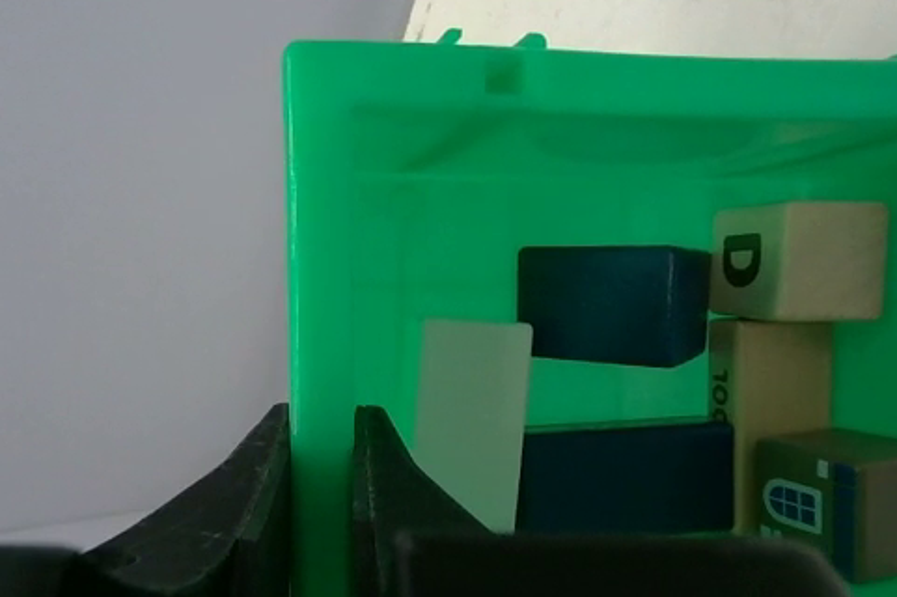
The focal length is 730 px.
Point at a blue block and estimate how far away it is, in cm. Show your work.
Position in the image: (646, 474)
Opposite edges: (521, 476), (731, 476)
Size in the image = 731 - 521 = 210 px
True size: about 5.8 cm
Depth = focal length * true size / size in the image = 730 * 5.8 / 210 = 20.2 cm
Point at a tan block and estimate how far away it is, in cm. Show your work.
Position in the image: (791, 260)
Opposite edges: (799, 202), (799, 319)
Size in the image = 319 - 202 = 117 px
True size: about 2.9 cm
Depth = focal length * true size / size in the image = 730 * 2.9 / 117 = 18.1 cm
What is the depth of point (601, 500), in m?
0.193
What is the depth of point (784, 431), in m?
0.195
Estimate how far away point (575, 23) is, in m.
0.319
